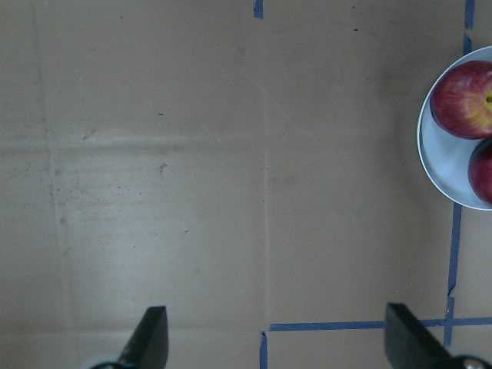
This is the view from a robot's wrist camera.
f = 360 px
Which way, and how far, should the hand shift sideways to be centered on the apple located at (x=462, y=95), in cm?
right by 19.1
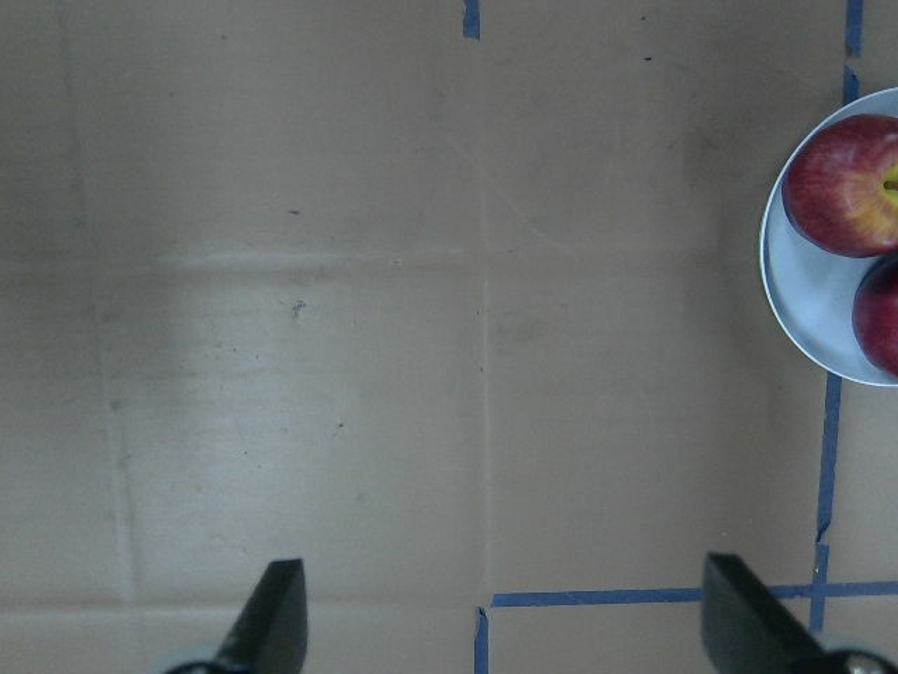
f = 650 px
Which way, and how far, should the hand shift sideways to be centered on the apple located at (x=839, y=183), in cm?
right by 19.1
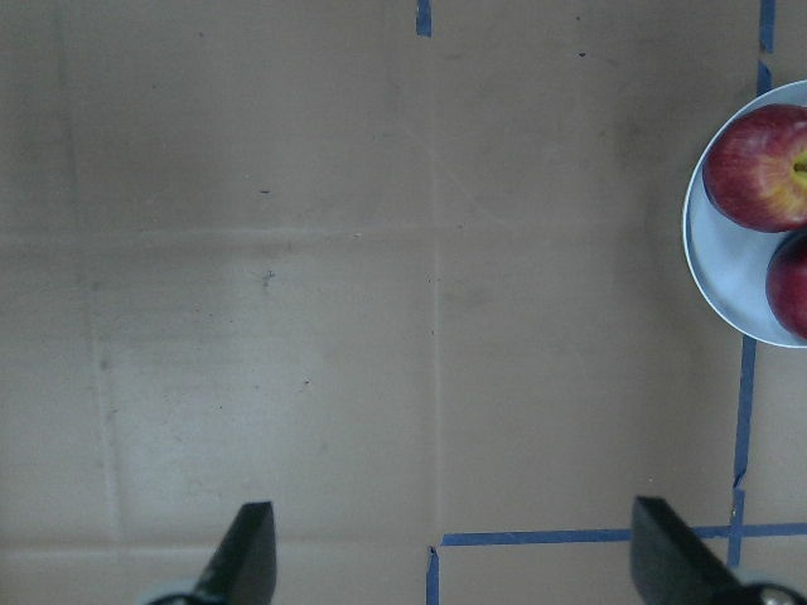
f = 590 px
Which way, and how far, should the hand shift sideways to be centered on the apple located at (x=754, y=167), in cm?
right by 19.1
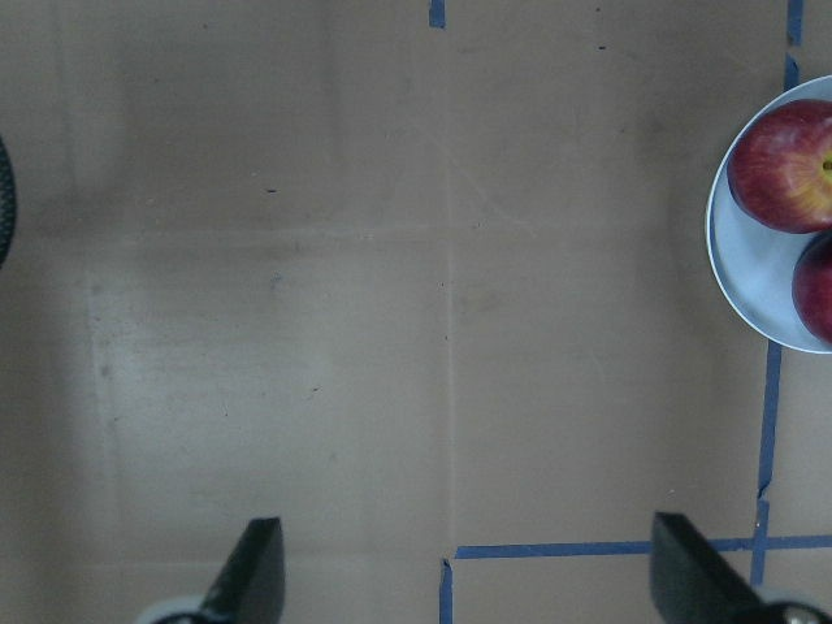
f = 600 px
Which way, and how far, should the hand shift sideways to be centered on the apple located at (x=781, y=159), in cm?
right by 19.0
